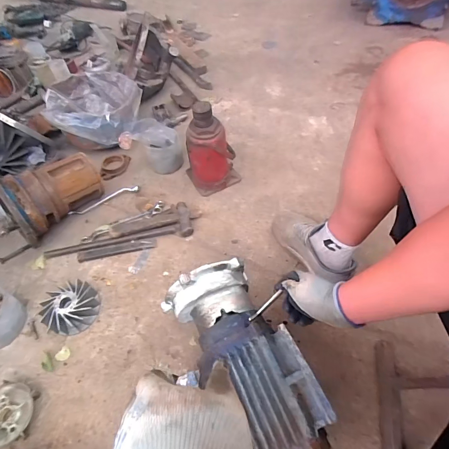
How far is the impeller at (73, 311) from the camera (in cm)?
84.7
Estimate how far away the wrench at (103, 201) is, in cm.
106.5
